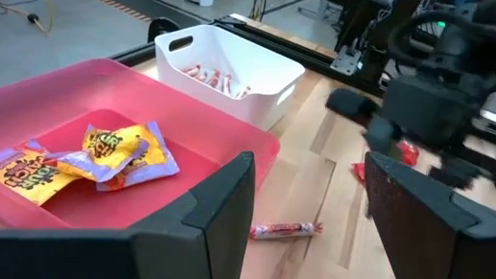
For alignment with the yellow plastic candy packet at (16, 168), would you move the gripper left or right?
left

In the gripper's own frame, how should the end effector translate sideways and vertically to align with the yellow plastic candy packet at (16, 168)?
25.3 cm left, 9.0 cm down

